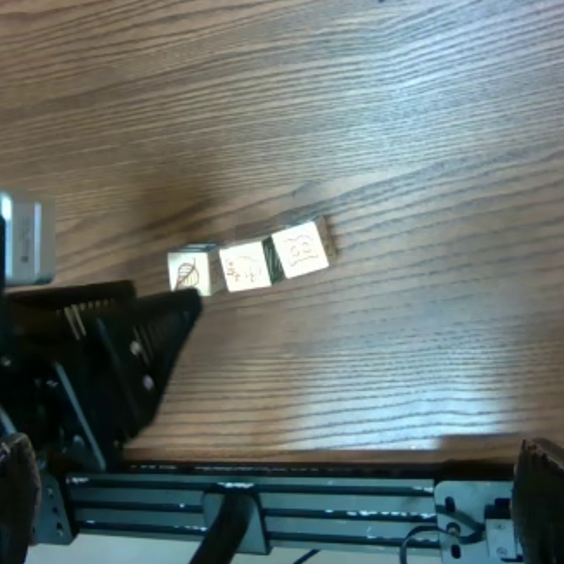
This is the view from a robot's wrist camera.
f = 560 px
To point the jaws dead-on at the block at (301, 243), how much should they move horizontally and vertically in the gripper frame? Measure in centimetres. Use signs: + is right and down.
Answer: (1.7, 6.6)
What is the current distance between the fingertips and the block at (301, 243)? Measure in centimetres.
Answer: 26.3
